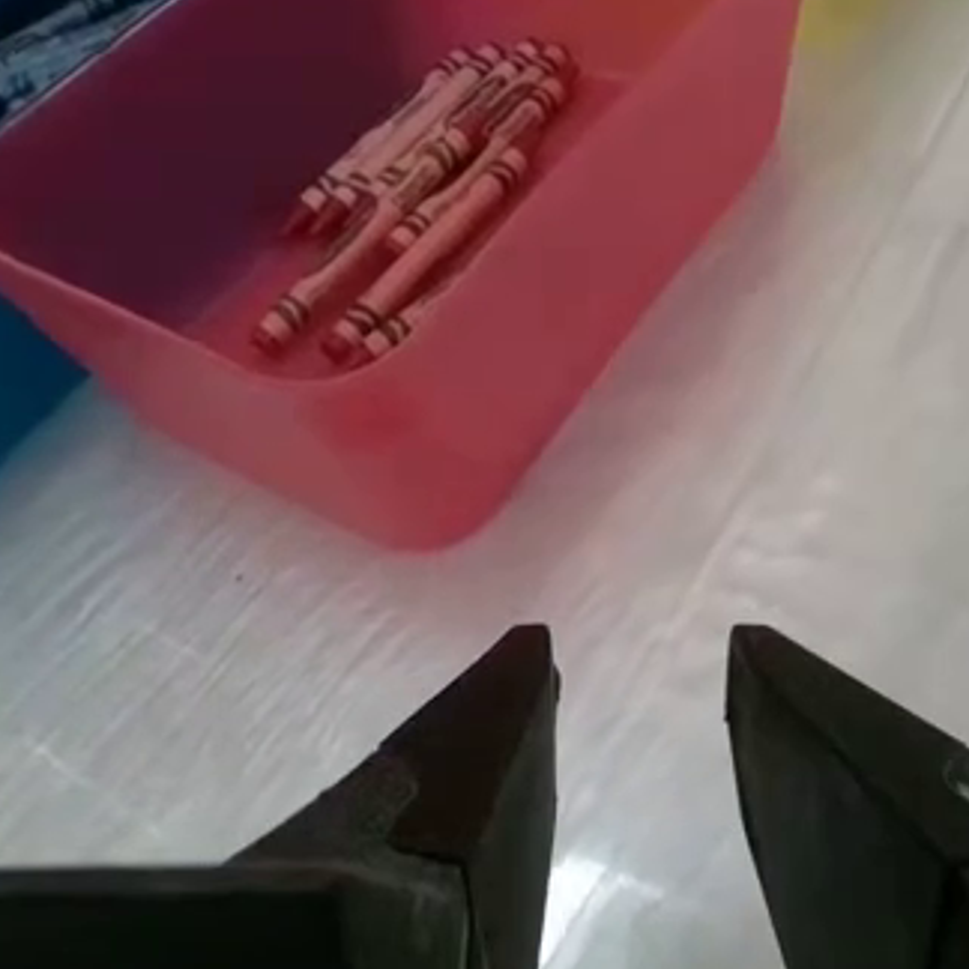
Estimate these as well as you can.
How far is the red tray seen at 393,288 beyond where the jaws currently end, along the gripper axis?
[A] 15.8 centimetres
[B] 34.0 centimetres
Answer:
A
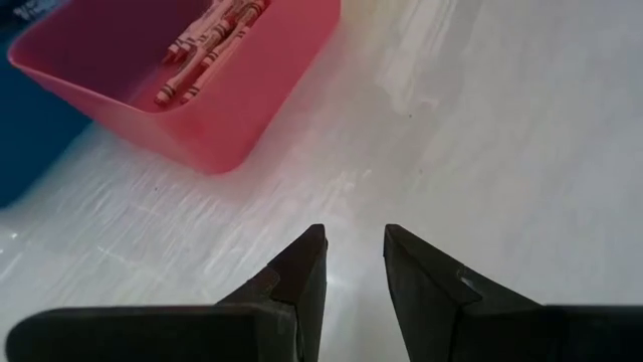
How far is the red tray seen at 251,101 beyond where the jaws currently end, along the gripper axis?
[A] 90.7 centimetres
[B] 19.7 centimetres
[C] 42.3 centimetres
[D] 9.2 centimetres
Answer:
D
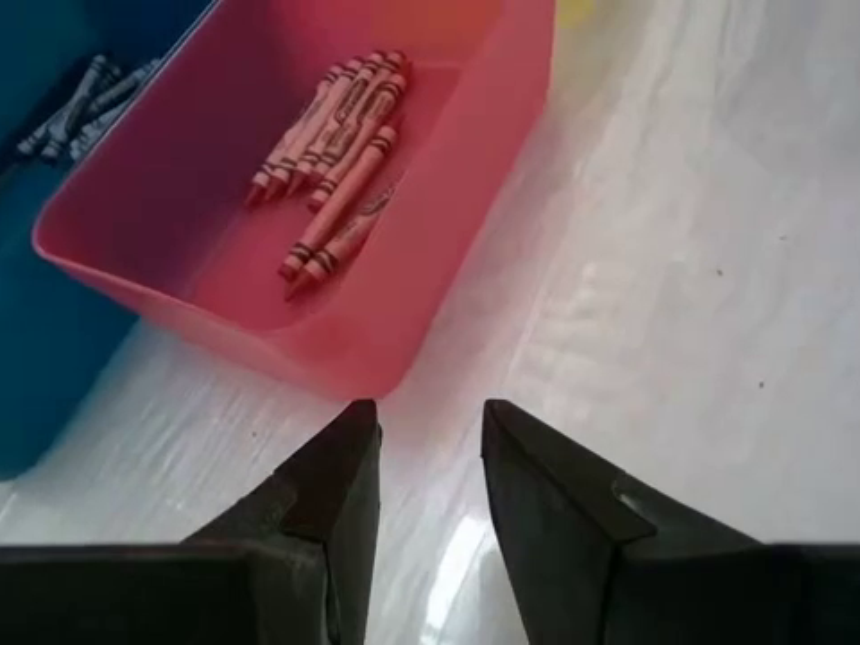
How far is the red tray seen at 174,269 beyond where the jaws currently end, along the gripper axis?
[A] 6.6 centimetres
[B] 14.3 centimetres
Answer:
B
